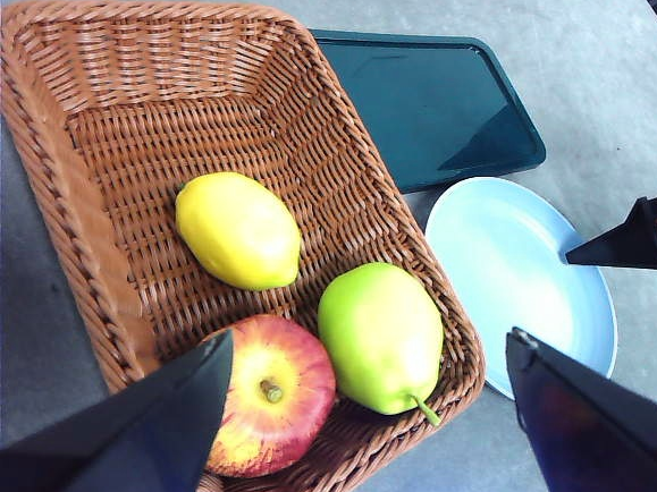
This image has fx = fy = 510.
Operator: In image terms, which way, left or right, should the gripper shift to go from the green apple at pixel (380, 332) over to the red apple at pixel (274, 390)?
Robot: Left.
Operator: From the camera's view, a person staring at the green apple at pixel (380, 332) hears 'look at the lemon'. Which way do they turn, right or left?
Robot: Left.
Operator: Swiping the red apple at pixel (274, 390) away from the gripper: left or right, from the camera's view?
Robot: Left.
Operator: If fog creeps into the image from the bottom edge, which of the lemon or the red apple at pixel (274, 390) is swallowed first?
Robot: The red apple.
Operator: Which side of the black tray at pixel (431, 105) do I nudge, left or right, so it ends up farther from the middle of the image?
Robot: Left.
